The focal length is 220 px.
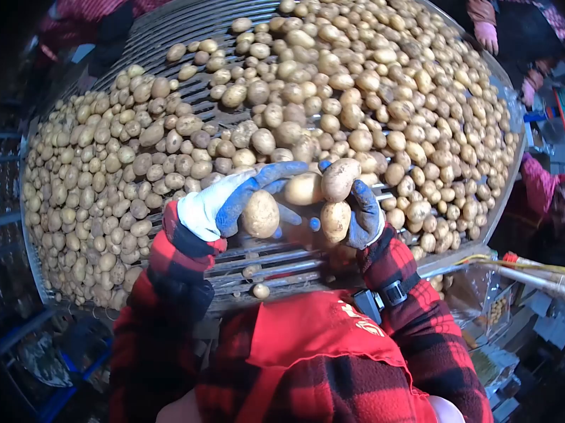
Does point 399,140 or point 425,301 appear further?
point 399,140

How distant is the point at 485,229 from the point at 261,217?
0.681 metres

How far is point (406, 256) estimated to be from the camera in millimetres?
303

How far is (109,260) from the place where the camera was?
0.443m

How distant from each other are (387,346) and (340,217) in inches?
7.36

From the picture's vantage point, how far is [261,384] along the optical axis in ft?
0.509

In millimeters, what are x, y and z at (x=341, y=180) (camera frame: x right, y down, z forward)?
(74, -41, 269)

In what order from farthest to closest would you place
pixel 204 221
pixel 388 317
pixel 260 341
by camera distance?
pixel 388 317 > pixel 204 221 > pixel 260 341

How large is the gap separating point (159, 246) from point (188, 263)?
0.047 metres

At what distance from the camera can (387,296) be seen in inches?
11.73

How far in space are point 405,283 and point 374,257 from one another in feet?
0.225

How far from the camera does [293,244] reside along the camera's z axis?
0.472 metres

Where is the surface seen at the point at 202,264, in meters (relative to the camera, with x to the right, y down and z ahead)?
(-0.113, 0.073, 0.284)

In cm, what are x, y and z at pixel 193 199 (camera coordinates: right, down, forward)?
(-11.4, -1.6, 26.2)

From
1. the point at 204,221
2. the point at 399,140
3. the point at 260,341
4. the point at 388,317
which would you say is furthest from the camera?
the point at 399,140

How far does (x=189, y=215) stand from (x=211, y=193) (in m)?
0.040

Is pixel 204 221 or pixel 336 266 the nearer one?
pixel 204 221

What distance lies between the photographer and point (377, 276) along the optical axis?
31.0 cm

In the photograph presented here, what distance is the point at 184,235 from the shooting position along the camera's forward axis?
0.250 m

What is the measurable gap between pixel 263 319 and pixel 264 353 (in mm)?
72

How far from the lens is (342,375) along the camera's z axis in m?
0.151

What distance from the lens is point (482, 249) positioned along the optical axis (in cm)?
43.4
